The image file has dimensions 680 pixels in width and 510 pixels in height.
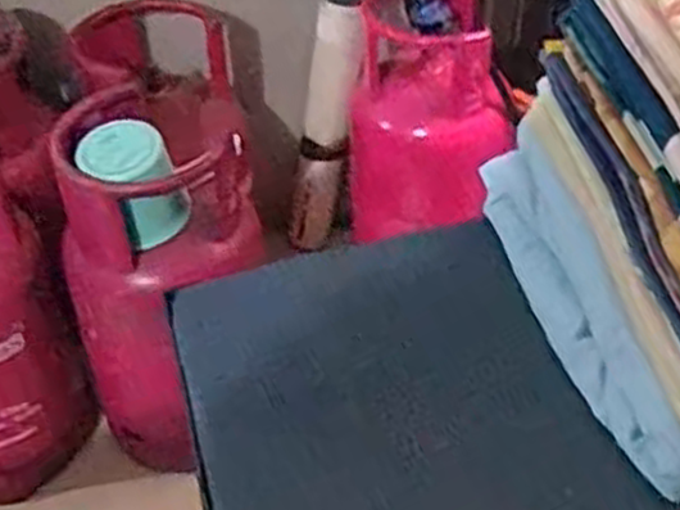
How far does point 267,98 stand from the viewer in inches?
89.33

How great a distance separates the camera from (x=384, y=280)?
92.7 cm

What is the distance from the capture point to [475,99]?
175.6cm

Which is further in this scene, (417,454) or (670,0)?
(417,454)

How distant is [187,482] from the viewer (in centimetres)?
167.5

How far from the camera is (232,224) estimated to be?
59.63 inches

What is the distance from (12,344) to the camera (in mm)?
1450

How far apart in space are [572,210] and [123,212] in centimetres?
74.4

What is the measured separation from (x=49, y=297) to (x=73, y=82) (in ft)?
1.28

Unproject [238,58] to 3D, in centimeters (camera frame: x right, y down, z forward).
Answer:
(-20.7, -39.9, 204.9)

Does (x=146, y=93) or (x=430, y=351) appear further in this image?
(x=146, y=93)

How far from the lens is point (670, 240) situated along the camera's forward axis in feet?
2.24

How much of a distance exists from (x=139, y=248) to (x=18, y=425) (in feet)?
1.22

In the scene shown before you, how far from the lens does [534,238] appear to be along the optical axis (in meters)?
0.86

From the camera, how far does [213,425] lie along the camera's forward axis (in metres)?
0.93

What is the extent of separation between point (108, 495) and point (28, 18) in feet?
2.73

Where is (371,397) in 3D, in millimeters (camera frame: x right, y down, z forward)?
(29, 130, 918)

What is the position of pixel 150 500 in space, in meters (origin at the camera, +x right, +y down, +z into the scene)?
(-0.314, 0.406, 1.669)

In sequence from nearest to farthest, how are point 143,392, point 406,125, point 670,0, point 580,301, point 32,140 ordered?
1. point 670,0
2. point 580,301
3. point 32,140
4. point 143,392
5. point 406,125

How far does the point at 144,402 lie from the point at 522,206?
2.970 feet

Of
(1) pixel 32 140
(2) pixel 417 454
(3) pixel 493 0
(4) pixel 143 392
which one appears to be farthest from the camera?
(3) pixel 493 0

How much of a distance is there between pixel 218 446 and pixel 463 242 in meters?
0.29

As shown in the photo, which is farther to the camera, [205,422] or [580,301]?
[205,422]
